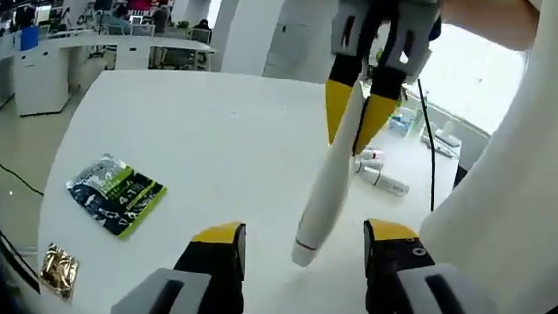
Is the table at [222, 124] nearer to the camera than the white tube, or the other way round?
white tube
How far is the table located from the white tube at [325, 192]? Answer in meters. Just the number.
0.43
